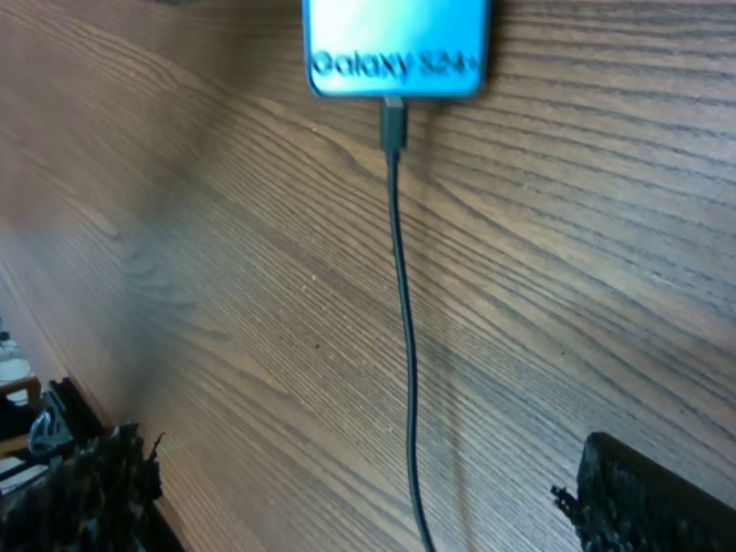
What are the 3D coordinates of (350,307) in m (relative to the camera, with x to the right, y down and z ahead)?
(-0.010, 0.018, 0.285)

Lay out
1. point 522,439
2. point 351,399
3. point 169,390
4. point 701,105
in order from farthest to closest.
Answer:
point 169,390 → point 351,399 → point 522,439 → point 701,105

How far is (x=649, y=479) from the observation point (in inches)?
2.91

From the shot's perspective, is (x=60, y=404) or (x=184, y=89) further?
(x=60, y=404)

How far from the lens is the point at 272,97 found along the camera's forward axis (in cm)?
31.3

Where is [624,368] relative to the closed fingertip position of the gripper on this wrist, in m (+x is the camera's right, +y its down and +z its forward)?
(0.102, 0.003, 0.101)

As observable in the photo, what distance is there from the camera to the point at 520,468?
0.745 ft

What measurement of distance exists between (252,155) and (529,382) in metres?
0.223

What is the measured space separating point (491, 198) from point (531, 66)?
0.058 m

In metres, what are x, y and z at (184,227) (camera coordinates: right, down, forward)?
(-0.142, -0.038, 0.387)

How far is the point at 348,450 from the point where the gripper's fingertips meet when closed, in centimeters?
21.0

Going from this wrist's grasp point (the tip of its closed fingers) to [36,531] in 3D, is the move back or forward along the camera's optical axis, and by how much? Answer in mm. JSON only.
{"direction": "back", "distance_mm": 32}

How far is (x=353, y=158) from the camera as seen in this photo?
0.276m

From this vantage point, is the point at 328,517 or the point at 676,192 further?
the point at 328,517

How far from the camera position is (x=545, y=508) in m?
0.221

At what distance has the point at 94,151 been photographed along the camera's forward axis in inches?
18.87

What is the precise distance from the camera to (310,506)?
31.9 centimetres

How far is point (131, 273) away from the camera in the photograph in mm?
450

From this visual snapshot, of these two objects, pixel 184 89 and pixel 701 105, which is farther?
pixel 184 89

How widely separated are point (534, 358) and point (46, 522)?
0.193 metres

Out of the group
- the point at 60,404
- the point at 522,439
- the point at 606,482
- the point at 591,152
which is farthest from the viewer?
the point at 60,404

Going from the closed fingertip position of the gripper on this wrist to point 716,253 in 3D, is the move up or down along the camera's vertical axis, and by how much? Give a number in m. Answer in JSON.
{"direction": "up", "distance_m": 0.042}

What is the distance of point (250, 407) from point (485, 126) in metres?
0.244

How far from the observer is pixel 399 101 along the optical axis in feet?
0.717

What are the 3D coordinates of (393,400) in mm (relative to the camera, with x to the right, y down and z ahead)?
(14, 68, 270)

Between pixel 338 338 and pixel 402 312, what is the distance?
2.19 inches

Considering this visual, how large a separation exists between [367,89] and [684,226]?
13.4cm
